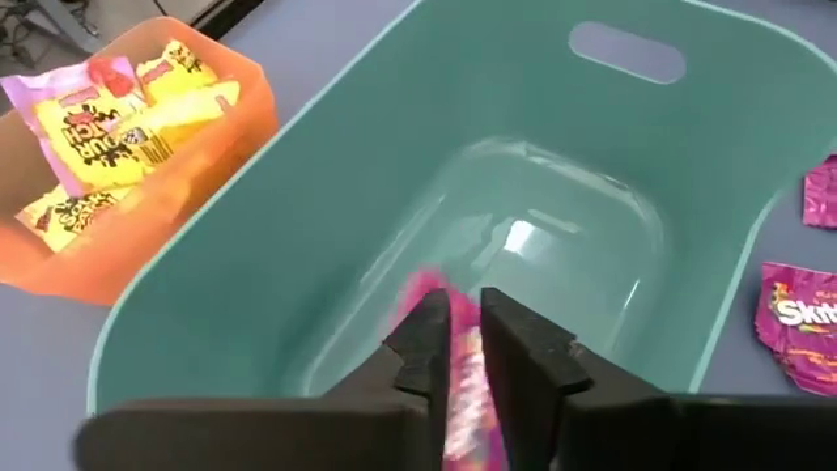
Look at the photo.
The yellow packet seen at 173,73, compared to the green bin seen at 489,161, appears on the left side in the image.
the on-screen vertical direction for getting the green bin seen at 489,161 to the yellow packet is up
